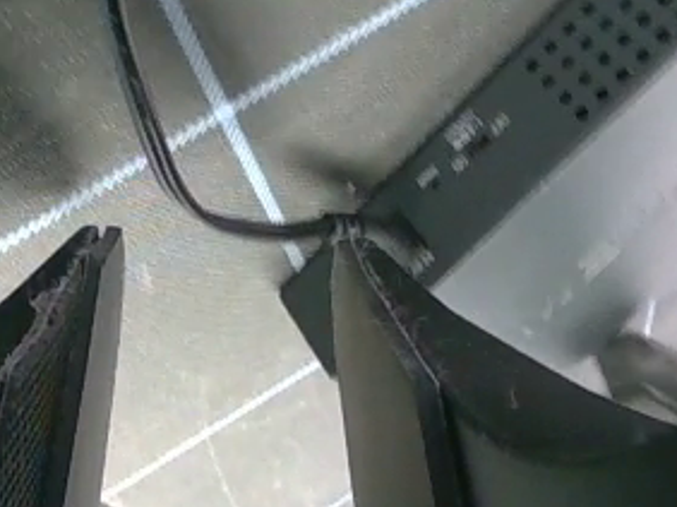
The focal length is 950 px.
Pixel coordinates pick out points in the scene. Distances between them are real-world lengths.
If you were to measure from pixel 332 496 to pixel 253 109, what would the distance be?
19.0 centimetres

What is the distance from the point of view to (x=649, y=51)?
0.17m

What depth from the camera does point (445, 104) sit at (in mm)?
189

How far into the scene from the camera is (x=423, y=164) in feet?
0.63

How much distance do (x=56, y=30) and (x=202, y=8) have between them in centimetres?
2.3

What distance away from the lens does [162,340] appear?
19.8 cm

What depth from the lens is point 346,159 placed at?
185mm

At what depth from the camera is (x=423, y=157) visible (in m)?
0.19

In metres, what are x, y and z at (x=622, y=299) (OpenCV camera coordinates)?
(0.073, 0.011, 0.255)

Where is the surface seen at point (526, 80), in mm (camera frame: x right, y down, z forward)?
(36, -33, 181)

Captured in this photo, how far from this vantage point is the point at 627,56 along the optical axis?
0.17m

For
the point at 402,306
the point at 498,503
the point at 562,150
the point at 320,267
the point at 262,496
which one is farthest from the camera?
the point at 262,496

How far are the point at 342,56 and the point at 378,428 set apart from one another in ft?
0.25

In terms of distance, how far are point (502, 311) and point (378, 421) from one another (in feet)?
0.39

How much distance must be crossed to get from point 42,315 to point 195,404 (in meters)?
0.12

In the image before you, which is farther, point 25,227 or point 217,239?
point 217,239

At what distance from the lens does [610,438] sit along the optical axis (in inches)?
2.95

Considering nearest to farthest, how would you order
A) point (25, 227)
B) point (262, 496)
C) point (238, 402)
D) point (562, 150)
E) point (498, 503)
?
point (498, 503) < point (25, 227) < point (562, 150) < point (238, 402) < point (262, 496)

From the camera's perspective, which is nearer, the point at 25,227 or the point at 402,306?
the point at 402,306

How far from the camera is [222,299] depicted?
19.8cm

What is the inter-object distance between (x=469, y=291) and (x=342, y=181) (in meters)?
0.04

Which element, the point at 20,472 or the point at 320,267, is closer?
the point at 20,472

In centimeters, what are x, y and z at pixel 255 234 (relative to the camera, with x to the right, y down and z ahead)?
(-1.7, -0.4, 18.6)
